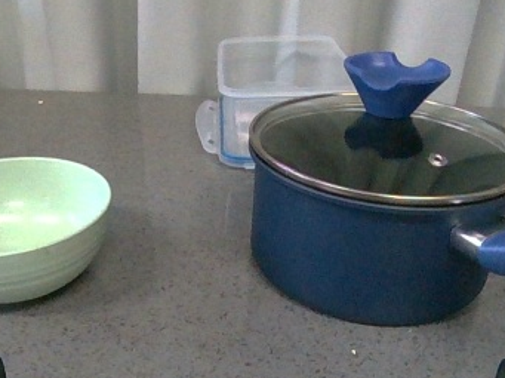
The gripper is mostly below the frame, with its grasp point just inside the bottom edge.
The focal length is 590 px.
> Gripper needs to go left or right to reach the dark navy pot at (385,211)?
right
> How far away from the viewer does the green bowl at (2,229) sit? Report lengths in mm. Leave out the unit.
422
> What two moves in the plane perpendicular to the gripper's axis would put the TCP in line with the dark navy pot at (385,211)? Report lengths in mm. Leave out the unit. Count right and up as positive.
(92, -68)
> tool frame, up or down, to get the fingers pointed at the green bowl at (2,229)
down
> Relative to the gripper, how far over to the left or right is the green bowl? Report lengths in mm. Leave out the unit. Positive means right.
-144
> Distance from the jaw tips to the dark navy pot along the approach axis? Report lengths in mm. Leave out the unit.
194
